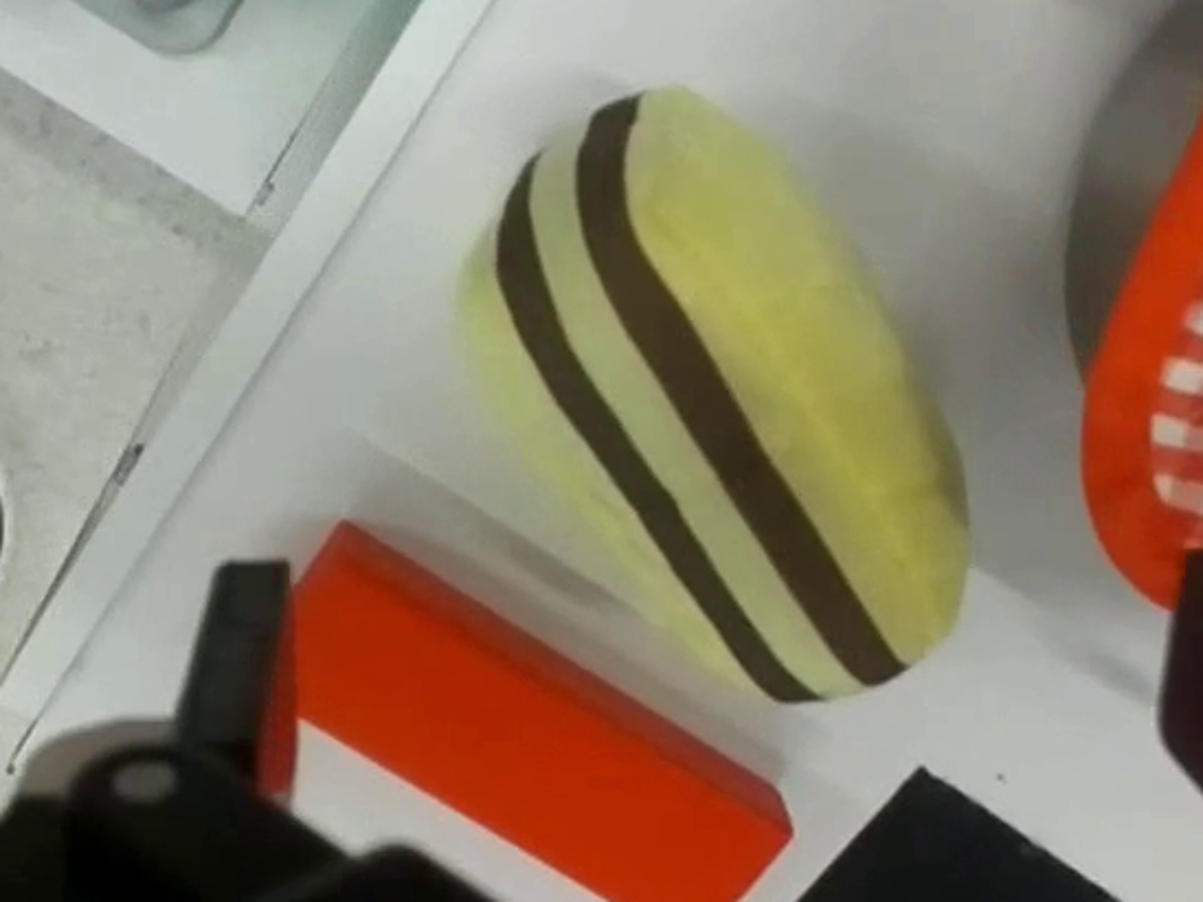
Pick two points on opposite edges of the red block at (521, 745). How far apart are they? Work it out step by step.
Actual size ≈ 3.2 cm
Edge pixels: (473, 824), (572, 666)
Size in pixels = √((572 - 473)² + (824 - 666)²) = 186 px
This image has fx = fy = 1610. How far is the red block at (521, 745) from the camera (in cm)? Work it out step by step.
Distance from the camera = focal length · actual size / size in pixels = 1610 · 3.2 / 186 = 27.7 cm
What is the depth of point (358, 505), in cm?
26.8
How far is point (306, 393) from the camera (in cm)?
26.1
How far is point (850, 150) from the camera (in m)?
0.25
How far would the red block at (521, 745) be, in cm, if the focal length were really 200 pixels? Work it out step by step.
Distance from the camera = focal length · actual size / size in pixels = 200 · 3.2 / 186 = 3.4 cm
